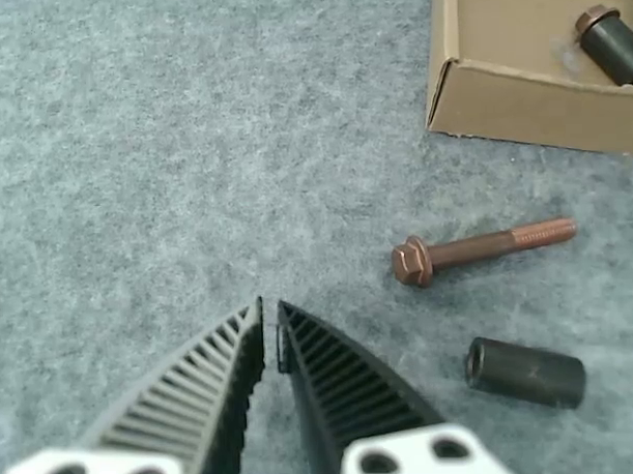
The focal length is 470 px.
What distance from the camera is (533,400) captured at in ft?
0.501

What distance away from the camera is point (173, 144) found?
21.2 cm

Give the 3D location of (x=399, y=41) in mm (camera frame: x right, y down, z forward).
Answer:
(41, -98, 234)

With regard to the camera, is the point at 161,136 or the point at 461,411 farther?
the point at 161,136

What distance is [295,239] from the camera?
0.617 ft

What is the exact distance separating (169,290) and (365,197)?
0.087 m

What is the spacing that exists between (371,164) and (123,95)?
12.6 centimetres

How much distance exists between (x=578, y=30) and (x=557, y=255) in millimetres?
126

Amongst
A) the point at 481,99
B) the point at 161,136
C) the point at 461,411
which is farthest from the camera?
the point at 161,136

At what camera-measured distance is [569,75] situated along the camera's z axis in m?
0.222

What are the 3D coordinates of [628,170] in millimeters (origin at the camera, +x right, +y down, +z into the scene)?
(130, -28, 196)

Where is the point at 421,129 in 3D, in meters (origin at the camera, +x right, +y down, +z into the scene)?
(0.047, -0.048, 0.209)

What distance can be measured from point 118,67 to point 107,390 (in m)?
0.158

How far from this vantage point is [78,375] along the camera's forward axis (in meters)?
0.169

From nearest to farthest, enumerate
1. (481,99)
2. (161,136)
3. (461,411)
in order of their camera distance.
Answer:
(461,411) < (481,99) < (161,136)

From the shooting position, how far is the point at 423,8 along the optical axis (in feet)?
0.801

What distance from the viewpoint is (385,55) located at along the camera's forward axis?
0.756 feet

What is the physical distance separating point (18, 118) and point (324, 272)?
0.552ft

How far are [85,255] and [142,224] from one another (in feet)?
0.082

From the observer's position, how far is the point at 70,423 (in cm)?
16.2

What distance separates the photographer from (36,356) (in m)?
0.173

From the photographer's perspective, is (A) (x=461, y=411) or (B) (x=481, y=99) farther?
(B) (x=481, y=99)

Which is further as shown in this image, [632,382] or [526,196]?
[526,196]
